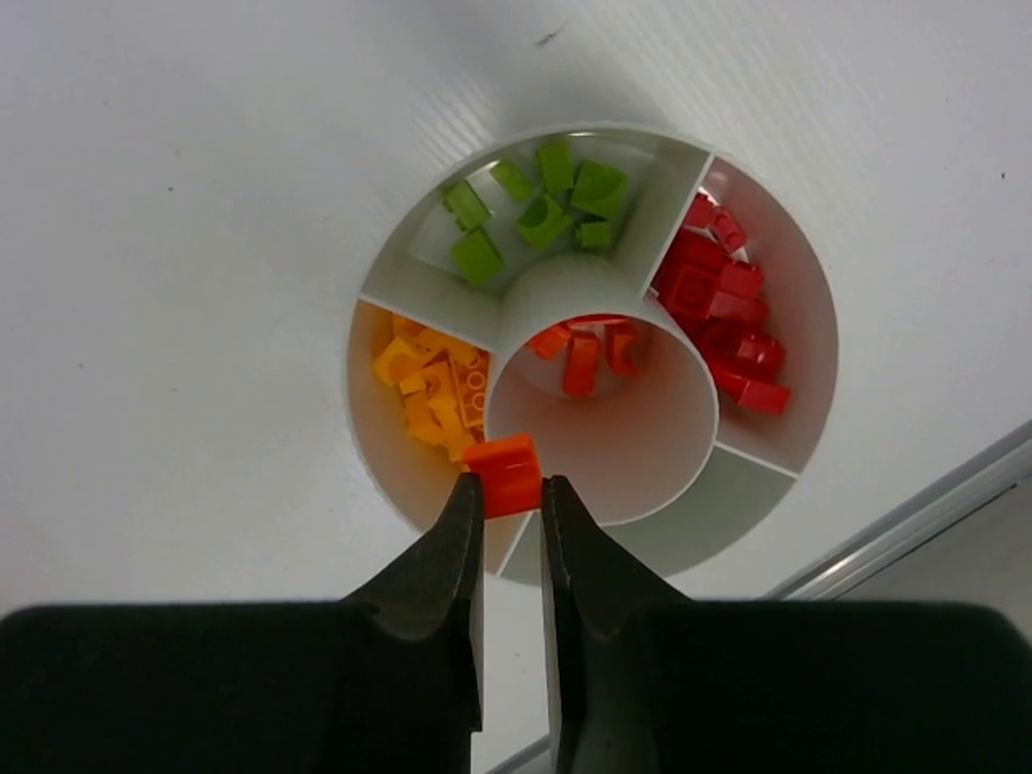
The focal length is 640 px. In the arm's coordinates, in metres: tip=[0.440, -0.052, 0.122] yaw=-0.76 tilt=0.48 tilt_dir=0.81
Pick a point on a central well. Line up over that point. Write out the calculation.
Central well: at (621, 445)
Going straight down, the gripper lands at: (515, 486)
Gap right in the image ≈ 0.034 m
Gap up in the image ≈ -0.019 m, after correcting for the viewing angle (in raw pixels, the point is above the landing spot)
Image right, in the arm's axes = (cos(yaw), sin(yaw)) = (cos(-0.76), sin(-0.76)) = (0.725, -0.689)
Image up, in the arm's axes = (-sin(yaw), cos(yaw)) = (0.689, 0.725)
Move = gap right × image right + gap up × image up = 0.034 × (0.725, -0.689) + (-0.019) × (0.689, 0.725) = (0.012, -0.037) m
New position = tip + move = (0.440, -0.052) + (0.012, -0.037) = (0.452, -0.089) m
Distance to move = √(0.012² + (-0.037)²) = 0.039 m
Lined up already (within 0.02 m)? 0.039 ≥ 0.02, so no
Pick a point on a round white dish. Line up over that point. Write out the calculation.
Round white dish: at (711, 513)
Going straight down, the gripper lands at: (515, 486)
Gap right in the image ≈ 0.067 m
Gap up in the image ≈ -0.044 m
Image right, in the arm's axes = (cos(yaw), sin(yaw)) = (cos(-0.76), sin(-0.76)) = (0.725, -0.689)
Image up, in the arm's axes = (-sin(yaw), cos(yaw)) = (0.689, 0.725)
Move = gap right × image right + gap up × image up = 0.067 × (0.725, -0.689) + (-0.044) × (0.689, 0.725) = (0.018, -0.078) m
New position = tip + move = (0.440, -0.052) + (0.018, -0.078) = (0.458, -0.130) m
Distance to move = √(0.018² + (-0.078)²) = 0.080 m
Lined up already (within 0.02 m)? 0.080 ≥ 0.02, so no
